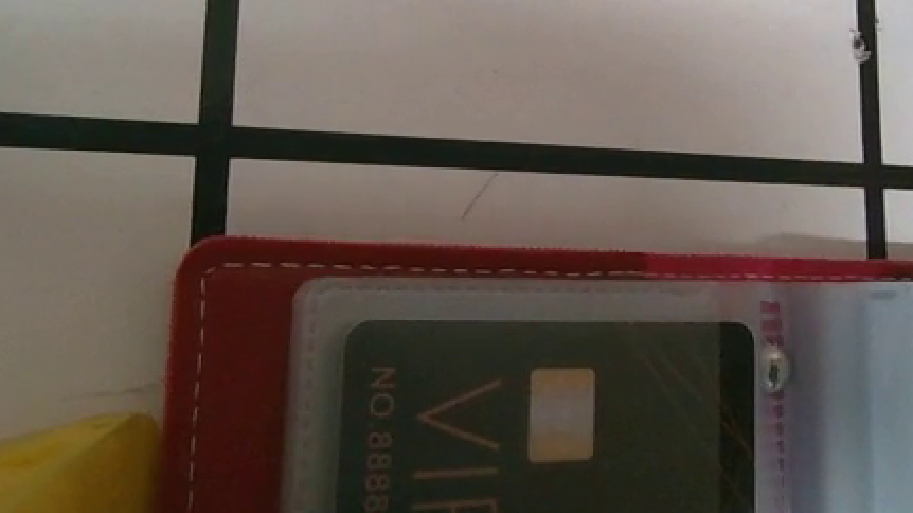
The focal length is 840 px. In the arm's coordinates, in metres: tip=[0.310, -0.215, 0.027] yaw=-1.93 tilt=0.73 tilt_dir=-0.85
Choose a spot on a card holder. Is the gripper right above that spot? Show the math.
Card holder: pixel (225, 492)
Where the gripper would land: (561, 451)
Error right in the picture ≈ -0.038 m
Error up in the picture ≈ -0.002 m
Picture right, in the arm's axes = (cos(yaw), sin(yaw)) = (cos(-1.93), sin(-1.93)) = (-0.352, -0.936)
Picture up, in the arm's axes = (-sin(yaw), cos(yaw)) = (0.936, -0.352)
Move = error right * picture right + error up * picture up = -0.038 * (-0.352, -0.936) + (-0.002) * (0.936, -0.352) = (0.012, 0.036) m
New position = tip + move = (0.310, -0.215) + (0.012, 0.036) = (0.322, -0.179) m
Length of the move = sqrt(0.012^2 + 0.036^2) = 0.038 m
Lined up (within 0.02 m)? 0.038 >= 0.02, so no
